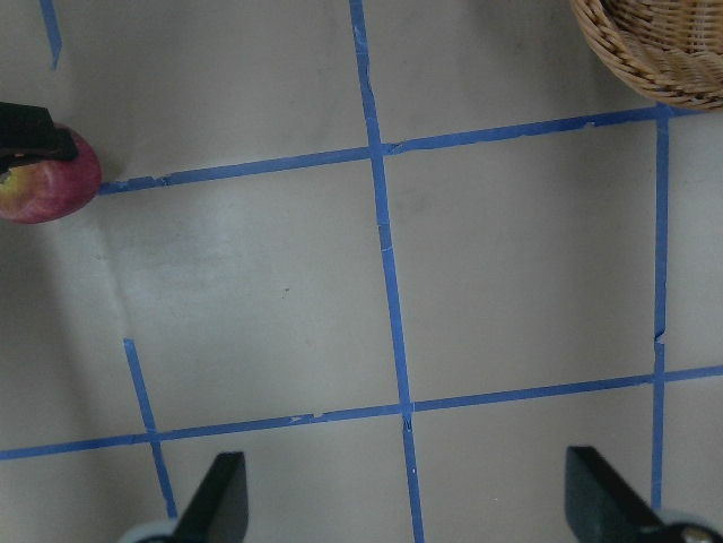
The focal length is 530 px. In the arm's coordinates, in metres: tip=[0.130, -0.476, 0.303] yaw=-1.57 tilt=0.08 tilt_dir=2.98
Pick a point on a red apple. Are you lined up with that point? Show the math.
Red apple: pixel (43, 191)
Where the gripper would land: (382, 271)
Gap right in the picture ~ -0.247 m
Gap up in the picture ~ 0.079 m
Picture right, in the arm's axes = (cos(yaw), sin(yaw)) = (cos(-1.57), sin(-1.57)) = (0.001, -1.000)
Picture up, in the arm's axes = (-sin(yaw), cos(yaw)) = (1.000, 0.001)
Move = gap right * picture right + gap up * picture up = -0.247 * (0.001, -1.000) + 0.079 * (1.000, 0.001) = (0.079, 0.247) m
New position = tip + move = (0.130, -0.476) + (0.079, 0.247) = (0.209, -0.229) m
Distance to move = sqrt(0.079**2 + 0.247**2) = 0.259 m
Lined up (within 0.02 m)? 0.259 >= 0.02, so no
